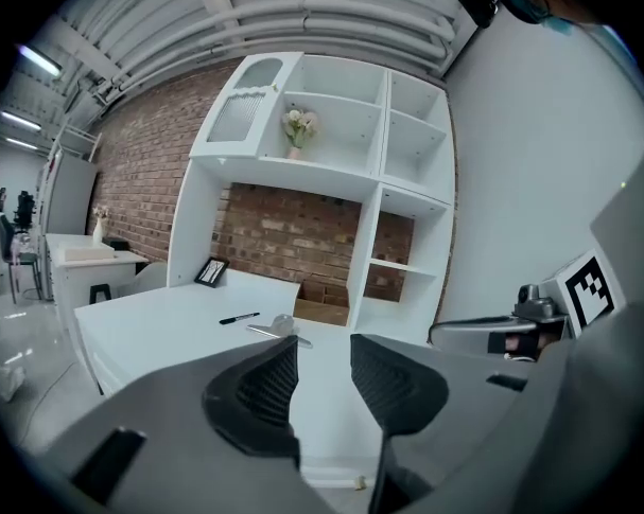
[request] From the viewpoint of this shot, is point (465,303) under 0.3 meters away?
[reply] no
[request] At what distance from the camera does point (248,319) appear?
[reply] 0.452 meters
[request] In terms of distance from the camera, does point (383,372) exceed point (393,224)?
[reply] no
